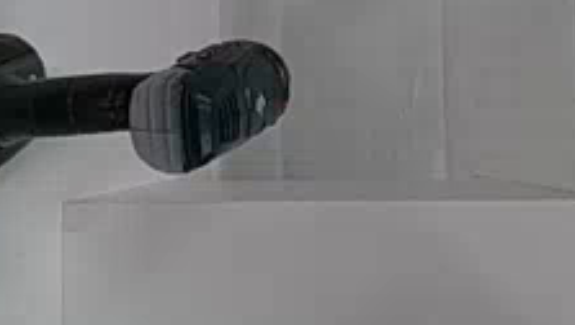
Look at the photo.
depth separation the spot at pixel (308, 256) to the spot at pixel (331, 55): 56.9 centimetres
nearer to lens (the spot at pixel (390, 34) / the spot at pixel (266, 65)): the spot at pixel (266, 65)
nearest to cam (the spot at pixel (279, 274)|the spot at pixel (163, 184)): the spot at pixel (279, 274)
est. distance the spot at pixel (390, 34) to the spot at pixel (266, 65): 73.4 centimetres
